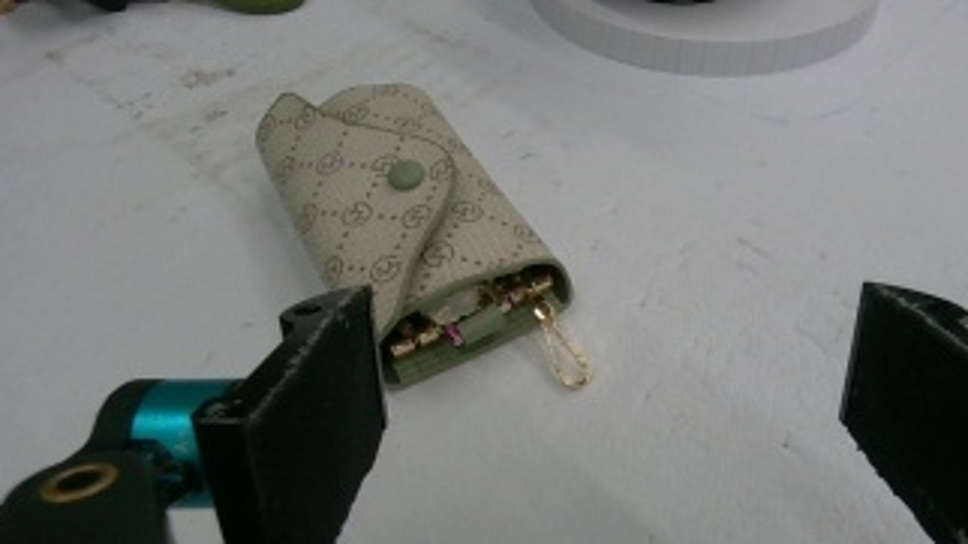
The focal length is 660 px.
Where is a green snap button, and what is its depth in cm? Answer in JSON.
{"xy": [404, 172], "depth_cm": 17.9}
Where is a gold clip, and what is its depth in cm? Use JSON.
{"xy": [578, 380], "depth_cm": 18.0}
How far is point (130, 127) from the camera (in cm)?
24.9
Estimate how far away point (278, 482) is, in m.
0.075
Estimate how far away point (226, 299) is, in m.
0.195
